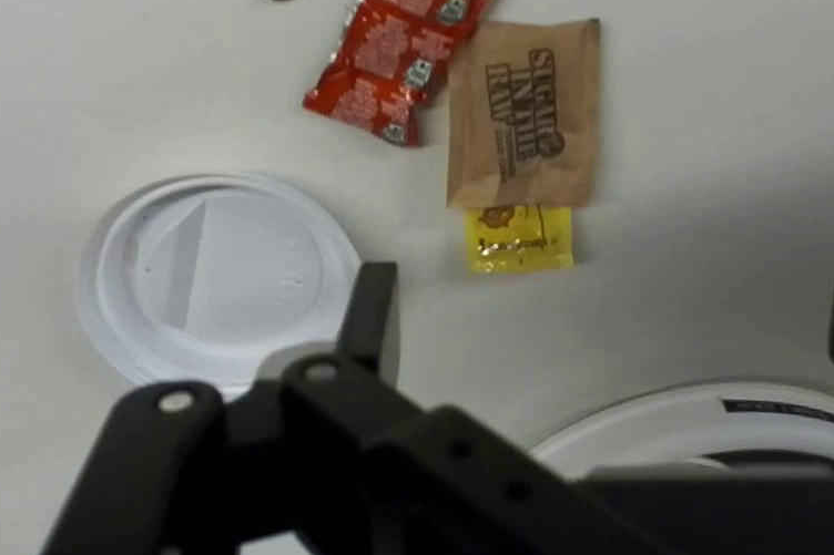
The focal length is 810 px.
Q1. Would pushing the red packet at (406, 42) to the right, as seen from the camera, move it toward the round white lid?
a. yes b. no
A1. b.

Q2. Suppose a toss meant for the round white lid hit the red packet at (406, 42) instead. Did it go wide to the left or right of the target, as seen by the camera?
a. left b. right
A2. b.

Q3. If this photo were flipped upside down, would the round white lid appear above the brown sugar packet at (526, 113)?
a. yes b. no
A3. a.

